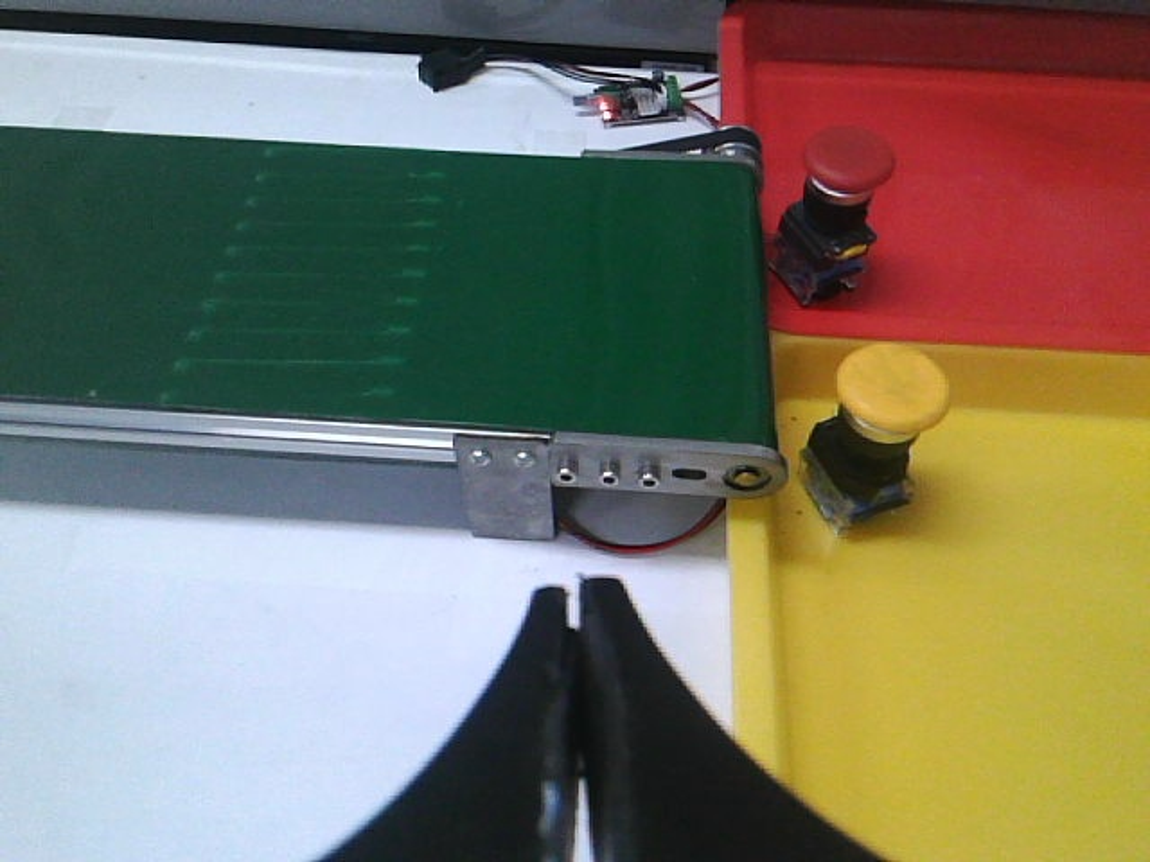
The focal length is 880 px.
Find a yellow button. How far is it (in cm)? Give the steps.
Pixel: (892, 387)
Edges: (838, 392), (947, 392)
Size in pixels = 947 − 838 = 109 px
Physical size ≈ 3.6 cm
Distance = focal length × physical size / size in pixels = 880 × 3.6 / 109 = 29.1 cm
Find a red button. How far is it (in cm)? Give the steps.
Pixel: (849, 157)
Edges: (805, 159), (893, 159)
Size in pixels = 893 − 805 = 88 px
Physical size ≈ 3.6 cm
Distance = focal length × physical size / size in pixels = 880 × 3.6 / 88 = 36.0 cm
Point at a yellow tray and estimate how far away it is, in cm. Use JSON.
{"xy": [944, 659], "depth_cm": 32.6}
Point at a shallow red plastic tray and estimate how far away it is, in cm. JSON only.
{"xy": [1012, 214], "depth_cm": 46.2}
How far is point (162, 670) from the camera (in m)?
0.327
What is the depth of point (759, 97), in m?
0.520
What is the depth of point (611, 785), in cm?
7.3
